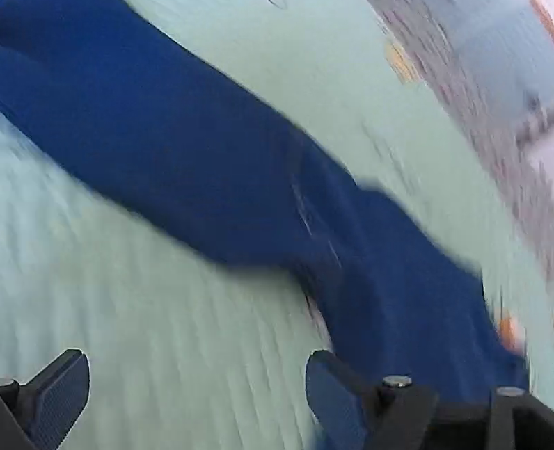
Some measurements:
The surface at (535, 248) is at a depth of 99.6 centimeters.
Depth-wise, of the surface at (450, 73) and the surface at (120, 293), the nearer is the surface at (120, 293).
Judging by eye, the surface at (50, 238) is 18.9 centimeters from the camera.
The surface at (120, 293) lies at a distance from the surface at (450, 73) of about 107.5 centimeters.
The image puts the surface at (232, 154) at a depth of 29.9 centimeters.
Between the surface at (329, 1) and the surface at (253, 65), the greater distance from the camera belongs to the surface at (329, 1).
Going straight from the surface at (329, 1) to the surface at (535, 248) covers 68.8 centimeters.
